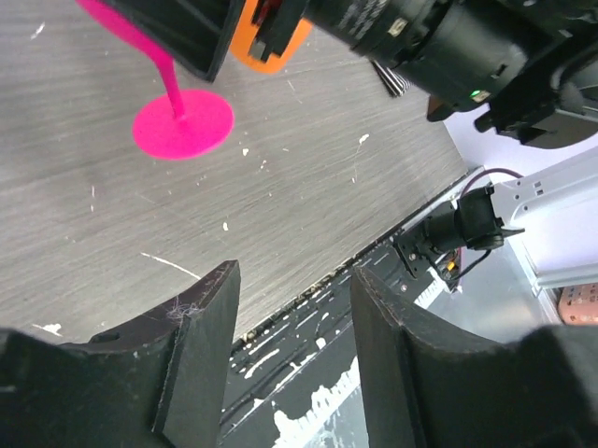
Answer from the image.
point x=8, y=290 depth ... 294 mm.
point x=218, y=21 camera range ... 148 mm.
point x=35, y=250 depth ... 312 mm.
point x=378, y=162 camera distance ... 619 mm.
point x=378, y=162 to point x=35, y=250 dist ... 491 mm.
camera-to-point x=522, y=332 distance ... 726 mm.
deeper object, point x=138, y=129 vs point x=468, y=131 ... Point x=468, y=131.
